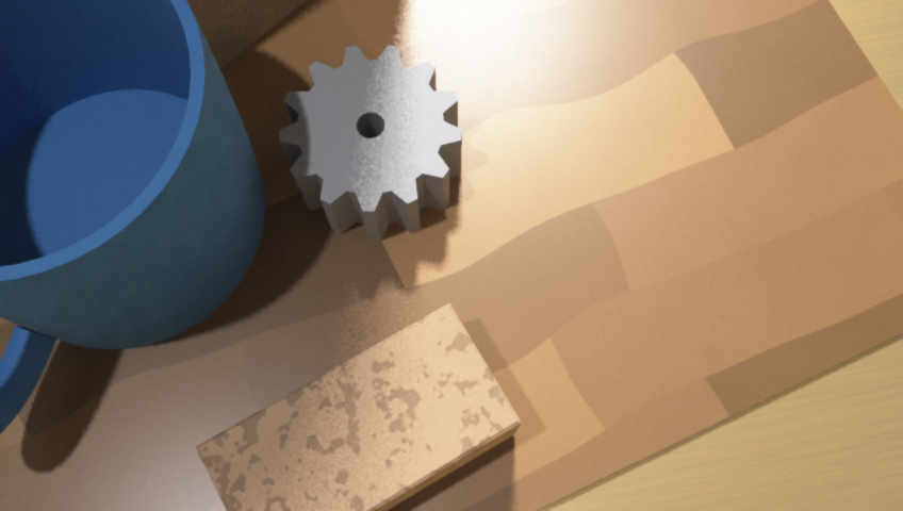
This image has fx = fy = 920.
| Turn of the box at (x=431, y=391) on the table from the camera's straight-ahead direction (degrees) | 60 |
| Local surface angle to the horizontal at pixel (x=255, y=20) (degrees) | 90 |
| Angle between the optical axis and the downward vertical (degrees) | 17 |
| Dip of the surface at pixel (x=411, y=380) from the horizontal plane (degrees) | 0 |
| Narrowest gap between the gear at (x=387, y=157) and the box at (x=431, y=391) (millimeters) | 28 |
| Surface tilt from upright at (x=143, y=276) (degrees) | 1 |
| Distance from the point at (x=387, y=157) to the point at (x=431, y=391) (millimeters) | 61 |
